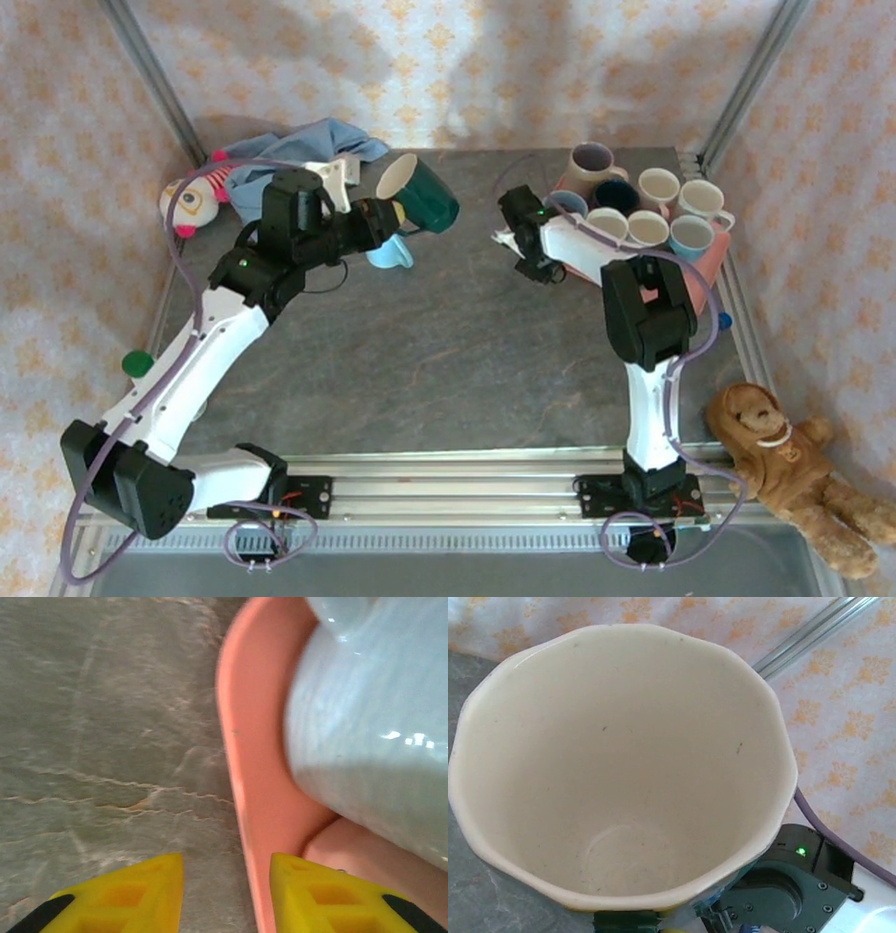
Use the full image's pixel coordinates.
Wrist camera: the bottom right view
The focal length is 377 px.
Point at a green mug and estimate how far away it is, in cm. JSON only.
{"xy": [623, 766], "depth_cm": 13.8}
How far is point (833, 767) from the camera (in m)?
0.701
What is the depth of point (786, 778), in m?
0.086
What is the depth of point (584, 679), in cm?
11.7
